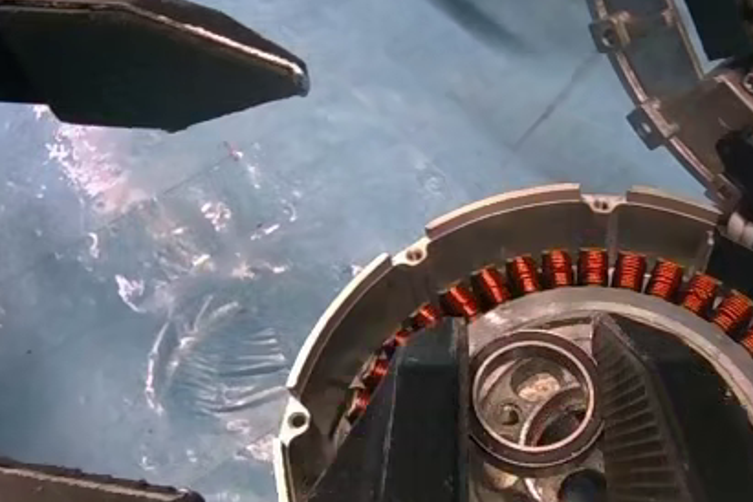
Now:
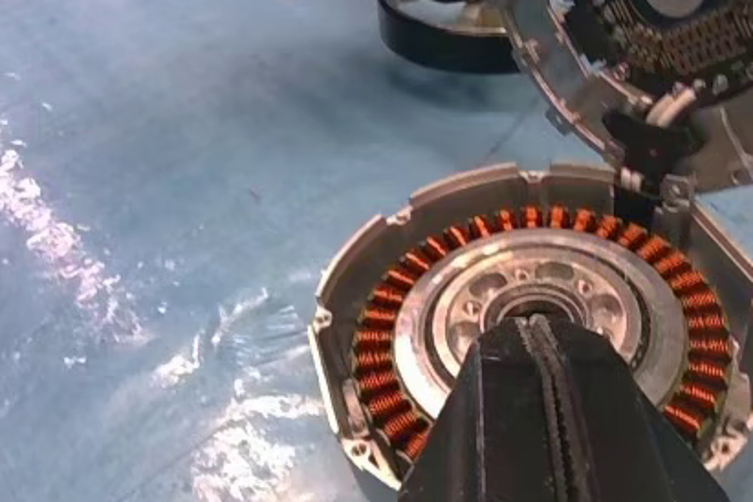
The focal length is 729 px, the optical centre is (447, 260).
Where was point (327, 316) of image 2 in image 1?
[302, 415]
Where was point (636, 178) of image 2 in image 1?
[751, 231]
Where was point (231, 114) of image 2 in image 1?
hidden
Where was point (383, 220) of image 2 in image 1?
[389, 261]
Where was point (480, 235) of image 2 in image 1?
[523, 289]
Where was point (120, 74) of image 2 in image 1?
out of view
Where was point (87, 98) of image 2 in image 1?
out of view
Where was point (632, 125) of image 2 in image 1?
out of view
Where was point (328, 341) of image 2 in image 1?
[303, 445]
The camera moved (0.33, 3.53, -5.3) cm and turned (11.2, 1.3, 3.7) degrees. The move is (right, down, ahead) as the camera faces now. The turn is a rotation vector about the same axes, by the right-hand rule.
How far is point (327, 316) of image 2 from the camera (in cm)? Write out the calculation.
In image 1: (302, 415)
Lens distortion: small
Corrected for the turn = (302, 415) rotated by (-11.2, -1.3, -3.7) degrees = (290, 584)
Parallax in y = 584 − 316 = 268 px
Pixels from centre = 584 − 260 = 324 px
Depth = (focal length × move down − pixels from centre × move ahead) ÷ parallax = (729 × 3.53 − 324 × (-5.3)) ÷ 268 = (2573.37 − (-1717.2)) ÷ 268 = 4290.57 ÷ 268 = 16.0 cm
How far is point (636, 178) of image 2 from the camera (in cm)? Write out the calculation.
In image 1: (751, 231)
Lens distortion: small
Corrected for the turn = (751, 231) rotated by (-11.2, -1.3, -3.7) degrees = (736, 355)
Parallax in y = 355 − 178 = 177 px
Pixels from centre = 355 − 260 = 95 px
Depth = (focal length × move down − pixels from centre × move ahead) ÷ parallax = (729 × 3.53 − 95 × (-5.3)) ÷ 177 = (2573.37 − (-503.5)) ÷ 177 = 3076.87 ÷ 177 = 17.4 cm
